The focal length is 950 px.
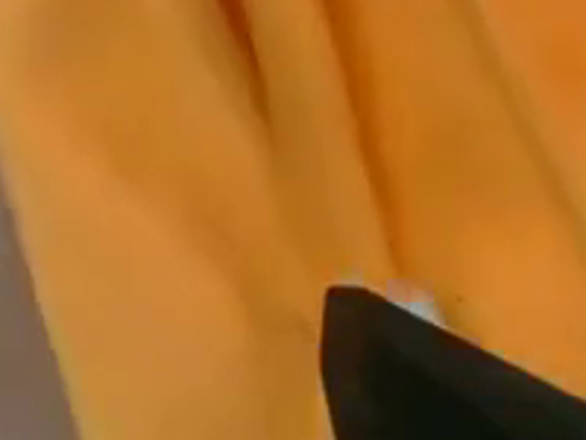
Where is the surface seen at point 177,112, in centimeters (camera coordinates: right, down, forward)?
(-1.9, -1.7, 15.5)

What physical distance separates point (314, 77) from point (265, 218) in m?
0.025

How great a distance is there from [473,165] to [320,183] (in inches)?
1.12

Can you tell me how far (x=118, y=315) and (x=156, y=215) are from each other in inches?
0.68

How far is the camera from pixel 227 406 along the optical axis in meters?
0.158

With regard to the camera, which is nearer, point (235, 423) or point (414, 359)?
point (414, 359)

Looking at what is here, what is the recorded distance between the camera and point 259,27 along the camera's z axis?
0.524ft

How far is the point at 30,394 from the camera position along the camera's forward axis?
17.5 cm

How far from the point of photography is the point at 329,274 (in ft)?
0.534

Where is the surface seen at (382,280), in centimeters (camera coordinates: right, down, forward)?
(1.4, 1.0, 16.8)

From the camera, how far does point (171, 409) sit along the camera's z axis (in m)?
0.156

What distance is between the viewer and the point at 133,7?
15.1 cm

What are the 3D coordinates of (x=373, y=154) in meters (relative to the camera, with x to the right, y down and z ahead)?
(0.013, -0.011, 0.170)

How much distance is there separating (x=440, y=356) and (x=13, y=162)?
0.270 feet

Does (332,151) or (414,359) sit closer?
(414,359)

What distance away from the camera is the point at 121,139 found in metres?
0.152

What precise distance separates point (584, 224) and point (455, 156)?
0.96 inches

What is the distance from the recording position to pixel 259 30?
0.524 ft

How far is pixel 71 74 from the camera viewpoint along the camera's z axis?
0.149m

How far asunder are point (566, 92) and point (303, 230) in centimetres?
5.3
